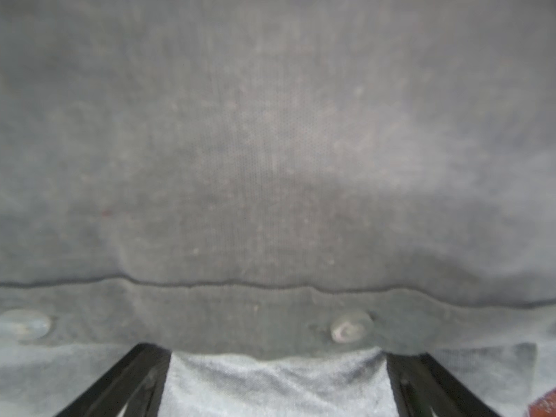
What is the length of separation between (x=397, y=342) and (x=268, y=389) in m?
0.065

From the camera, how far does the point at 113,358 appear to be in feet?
0.358

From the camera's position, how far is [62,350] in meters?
0.107

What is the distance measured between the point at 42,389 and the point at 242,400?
92 mm

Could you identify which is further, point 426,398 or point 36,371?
point 36,371

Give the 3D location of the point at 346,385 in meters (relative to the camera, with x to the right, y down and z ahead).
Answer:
(0.033, 0.078, 0.111)

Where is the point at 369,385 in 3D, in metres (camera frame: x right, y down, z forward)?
(0.043, 0.078, 0.110)

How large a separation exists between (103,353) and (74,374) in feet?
0.057

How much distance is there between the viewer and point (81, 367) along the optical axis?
10.9 cm

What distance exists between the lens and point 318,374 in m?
0.112

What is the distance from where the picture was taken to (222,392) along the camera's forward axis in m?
0.110

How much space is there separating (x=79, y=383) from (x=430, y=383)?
145 mm

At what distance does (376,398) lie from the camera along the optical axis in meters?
0.109

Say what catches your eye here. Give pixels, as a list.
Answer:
- grey shirt (270,144)

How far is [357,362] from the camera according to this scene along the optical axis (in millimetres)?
111

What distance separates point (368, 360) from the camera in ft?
0.365

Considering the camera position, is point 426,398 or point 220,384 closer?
point 426,398
